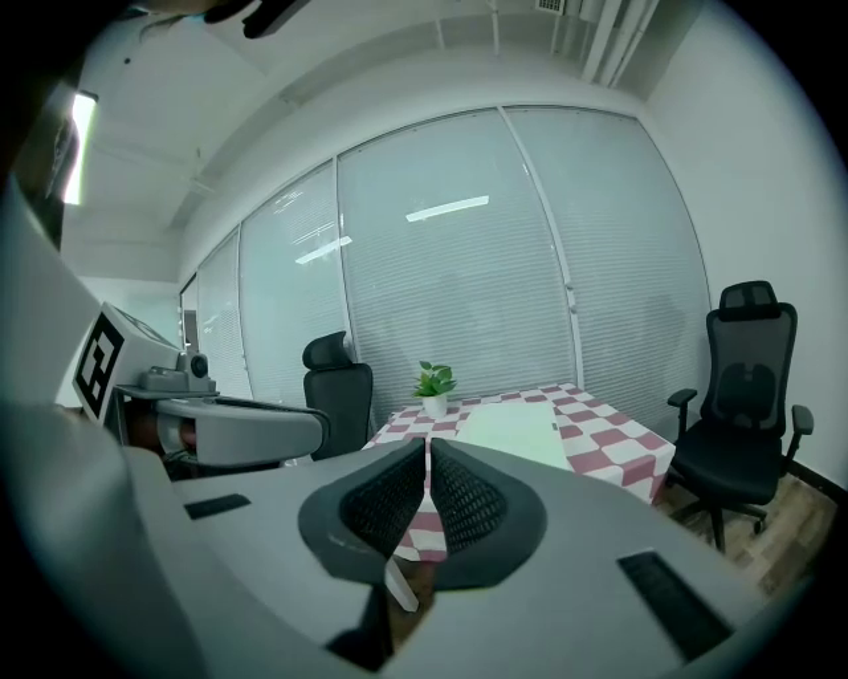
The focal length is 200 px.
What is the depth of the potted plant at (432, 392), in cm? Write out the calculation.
True size ≈ 20.3 cm
Edges: (428, 415), (439, 365)
Size in pixels = √((439 - 428)² + (415 - 365)²) = 51 px
Depth = focal length · true size / size in pixels = 200 · 20.3 / 51 = 79.6 cm
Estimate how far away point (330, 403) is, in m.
0.927
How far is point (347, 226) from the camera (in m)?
1.014
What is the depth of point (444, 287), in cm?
92.9
